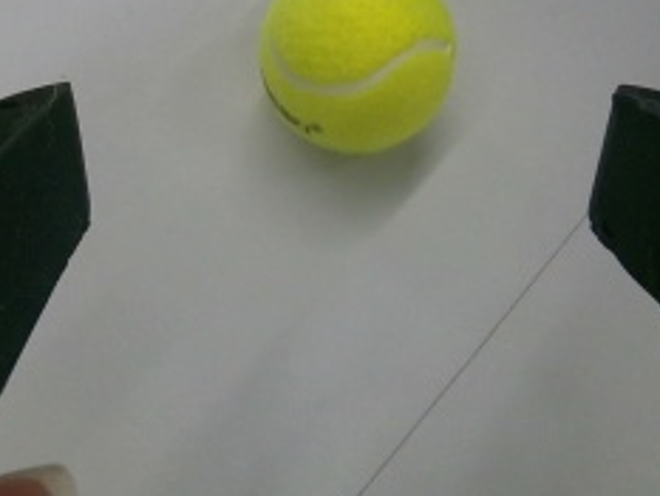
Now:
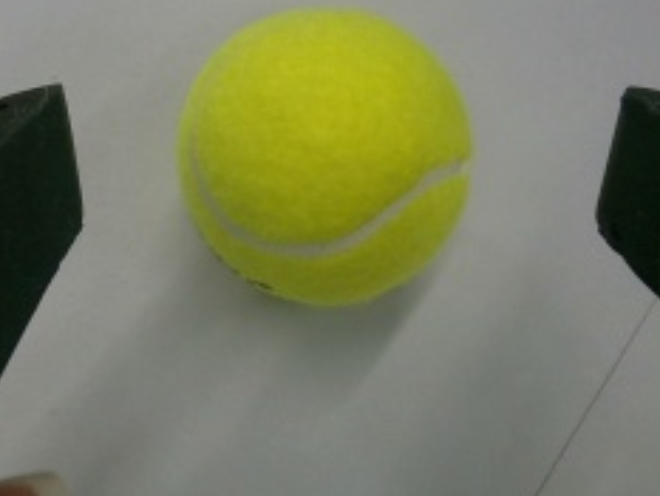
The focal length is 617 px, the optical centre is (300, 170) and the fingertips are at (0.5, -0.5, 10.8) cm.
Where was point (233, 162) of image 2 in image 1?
[298, 33]
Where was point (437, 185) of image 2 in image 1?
[428, 53]
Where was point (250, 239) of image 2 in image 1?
[307, 85]
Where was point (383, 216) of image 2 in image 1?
[392, 65]
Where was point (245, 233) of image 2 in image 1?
[303, 81]
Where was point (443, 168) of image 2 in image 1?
[432, 41]
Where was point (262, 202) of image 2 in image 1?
[315, 56]
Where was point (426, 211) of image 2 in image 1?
[421, 66]
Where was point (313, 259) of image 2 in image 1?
[349, 93]
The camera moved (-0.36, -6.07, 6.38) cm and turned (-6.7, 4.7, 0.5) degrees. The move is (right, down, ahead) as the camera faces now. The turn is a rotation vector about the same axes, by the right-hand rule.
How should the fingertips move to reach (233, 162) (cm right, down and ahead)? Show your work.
Match in image 1: (298, 33)
Lens distortion: small
Corrected for the turn = (298, 33) rotated by (6.7, -4.7, -0.5) degrees = (245, -46)
Disparity in y = -46 - 162 = -208 px
Pixels from centre = -46 - 170 = -216 px
Depth = (focal length × move down - pixels from centre × move ahead) / disparity = (617 × (-6.07) - (-216) × 6.38) / (-208) = (-3745.19 - (-1378.08)) / (-208) = -2367.11 / (-208) = 11.4 cm
Right of the camera = (x - centre x) × depth / focal length = (233 - 300) × 11.4 / 617 = -1.2 cm
Down from the camera = (y - centre y) × depth / focal length = (162 - 170) × 11.4 / 617 = -0.1 cm
Offset = (right, down, depth) - fingertips = (-1.2, -0.1, 11.4) - (0.5, -0.5, 10.8) = (-1.7, 0.4, 0.6) cm
Between the fingers? maybe
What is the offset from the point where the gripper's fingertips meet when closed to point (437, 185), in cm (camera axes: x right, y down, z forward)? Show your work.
Match in image 1: (428, 53)
Lens distortion: small
Corrected for the turn = (428, 53) rotated by (6.7, -4.7, -0.5) degrees = (378, -23)
Disparity in y = -23 - 185 = -208 px
Pixels from centre = -23 - 170 = -193 px
Depth = (focal length × move down - pixels from centre × move ahead) / disparity = (617 × (-6.07) - (-193) × 6.38) / (-208) = (-3745.19 - (-1231.34)) / (-208) = -2513.85 / (-208) = 12.1 cm
Right of the camera = (x - centre x) × depth / focal length = (437 - 300) × 12.1 / 617 = 2.7 cm
Down from the camera = (y - centre y) × depth / focal length = (185 - 170) × 12.1 / 617 = 0.3 cm
Offset = (right, down, depth) - fingertips = (2.7, 0.3, 12.1) - (0.5, -0.5, 10.8) = (2.2, 0.8, 1.3) cm
Between the fingers? maybe
